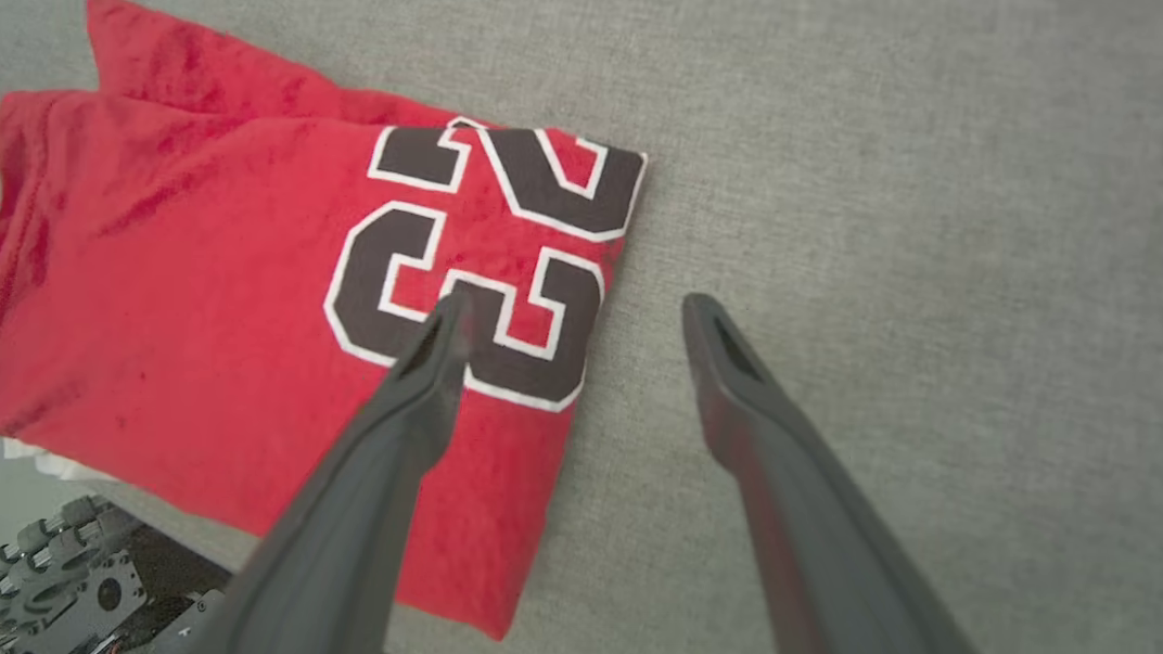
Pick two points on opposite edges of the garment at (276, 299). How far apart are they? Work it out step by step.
True size ≈ 14.7 cm
Opposite edges: (211, 518), (339, 88)
Apparent size = √((339 - 211)² + (518 - 88)²) = 449 px
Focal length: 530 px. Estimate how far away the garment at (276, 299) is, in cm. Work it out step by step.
Depth = focal length · true size / apparent size = 530 · 14.7 / 449 = 17.4 cm
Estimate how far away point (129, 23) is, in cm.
18.5
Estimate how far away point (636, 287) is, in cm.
16.8
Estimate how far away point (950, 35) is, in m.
0.17
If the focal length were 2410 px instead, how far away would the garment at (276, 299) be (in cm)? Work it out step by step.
Depth = focal length · true size / apparent size = 2410 · 14.7 / 449 = 78.9 cm
